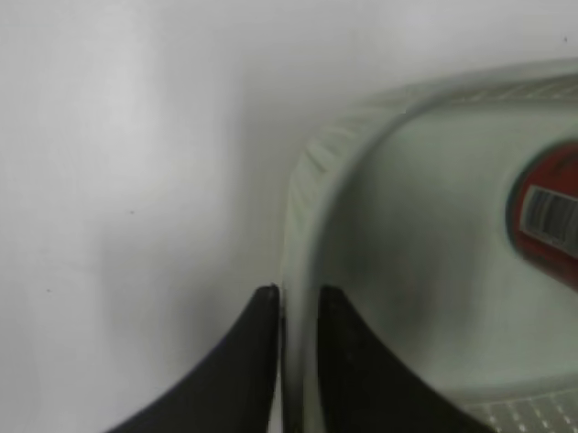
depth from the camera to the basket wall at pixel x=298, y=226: 17.1 cm
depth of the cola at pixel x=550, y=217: 15.6 cm
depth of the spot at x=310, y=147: 16.6 cm
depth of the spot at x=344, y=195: 16.6 cm
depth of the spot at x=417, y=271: 17.8 cm
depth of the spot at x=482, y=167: 17.0 cm
